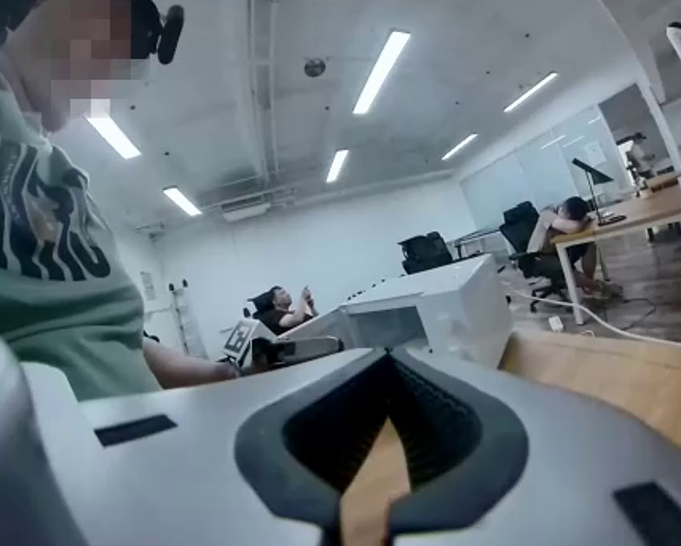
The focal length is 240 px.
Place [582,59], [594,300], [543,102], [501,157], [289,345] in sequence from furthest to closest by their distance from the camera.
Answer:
[501,157], [543,102], [582,59], [594,300], [289,345]

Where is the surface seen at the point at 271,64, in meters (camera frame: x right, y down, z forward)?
(-0.838, -2.134, 2.016)

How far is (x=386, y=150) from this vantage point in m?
5.438

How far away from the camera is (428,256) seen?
153.9cm

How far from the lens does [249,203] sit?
484.2cm

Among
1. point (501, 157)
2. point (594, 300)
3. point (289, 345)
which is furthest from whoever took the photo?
point (501, 157)

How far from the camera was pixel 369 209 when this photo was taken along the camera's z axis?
18.827 ft

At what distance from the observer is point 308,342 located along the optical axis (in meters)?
0.342

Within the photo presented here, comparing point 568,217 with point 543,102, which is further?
point 543,102

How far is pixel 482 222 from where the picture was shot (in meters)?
5.389

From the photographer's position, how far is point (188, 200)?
135.46 inches

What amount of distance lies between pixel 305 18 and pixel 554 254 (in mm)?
3396

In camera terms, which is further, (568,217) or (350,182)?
(350,182)

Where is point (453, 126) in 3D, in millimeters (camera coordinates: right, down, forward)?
(2740, -3650, 4887)

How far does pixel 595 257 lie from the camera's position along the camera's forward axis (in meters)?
1.384

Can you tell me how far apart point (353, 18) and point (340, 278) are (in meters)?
4.742

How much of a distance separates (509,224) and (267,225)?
477.3 cm

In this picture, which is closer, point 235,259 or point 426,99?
point 426,99

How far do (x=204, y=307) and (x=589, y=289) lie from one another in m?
6.316

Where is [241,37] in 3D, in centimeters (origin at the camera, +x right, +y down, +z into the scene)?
(-104.1, -207.3, 159.1)

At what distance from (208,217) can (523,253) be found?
5.872 metres

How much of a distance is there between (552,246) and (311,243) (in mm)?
4676

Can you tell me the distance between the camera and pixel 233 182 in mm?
4594
